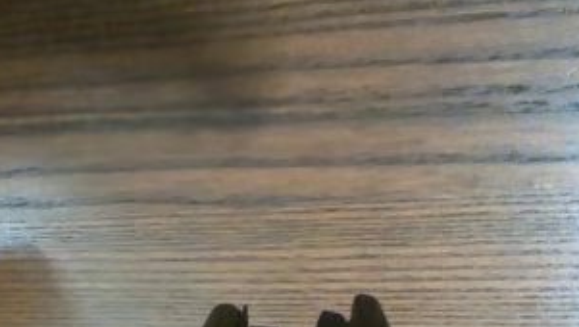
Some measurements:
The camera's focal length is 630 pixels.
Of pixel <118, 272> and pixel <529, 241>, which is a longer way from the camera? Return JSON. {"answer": "pixel <118, 272>"}
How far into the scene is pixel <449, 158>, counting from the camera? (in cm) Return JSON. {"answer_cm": 12.1}
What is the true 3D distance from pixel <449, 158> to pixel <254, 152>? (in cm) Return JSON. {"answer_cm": 3.8}
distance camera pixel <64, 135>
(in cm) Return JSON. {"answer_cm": 13.3}
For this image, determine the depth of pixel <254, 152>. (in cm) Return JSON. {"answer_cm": 12.8}
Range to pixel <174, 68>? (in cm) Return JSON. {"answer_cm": 12.1}
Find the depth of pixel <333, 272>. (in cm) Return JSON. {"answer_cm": 14.0}
